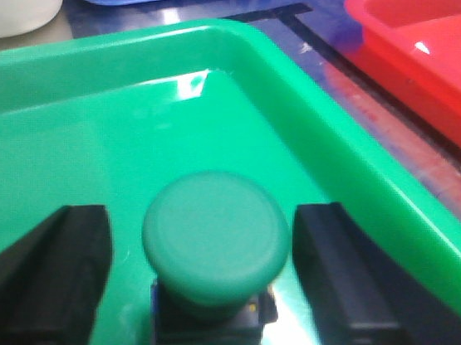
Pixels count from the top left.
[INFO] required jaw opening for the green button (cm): 3.8
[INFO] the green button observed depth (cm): 10.9
